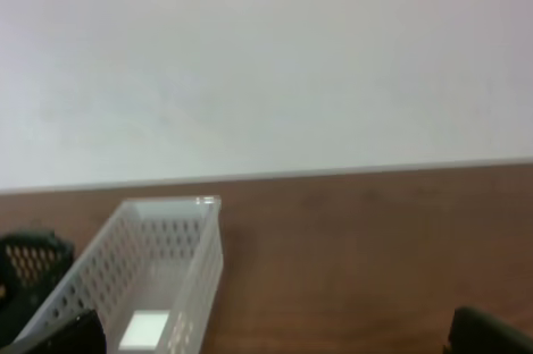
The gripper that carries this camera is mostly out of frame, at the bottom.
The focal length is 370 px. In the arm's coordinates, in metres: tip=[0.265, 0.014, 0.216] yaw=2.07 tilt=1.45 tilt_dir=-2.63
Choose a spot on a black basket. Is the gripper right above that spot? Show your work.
Black basket: at (3, 296)
Where the gripper would land: below the picture
Offset right in the picture ≈ -0.330 m
Offset up in the picture ≈ 0.235 m
Picture right, in the arm's axes = (cos(yaw), sin(yaw)) = (cos(2.07), sin(2.07)) = (-0.479, 0.878)
Picture up, in the arm's axes = (-sin(yaw), cos(yaw)) = (-0.878, -0.479)
Move = offset right * picture right + offset up * picture up = -0.330 * (-0.479, 0.878) + 0.235 * (-0.878, -0.479) = (-0.048, -0.402) m
Goal = tip + move = (0.265, 0.014) + (-0.048, -0.402) = (0.217, -0.388) m
Length of the move = sqrt((-0.048)^2 + (-0.402)^2) = 0.405 m
Lined up (within 0.02 m)? 0.405 >= 0.02, so no
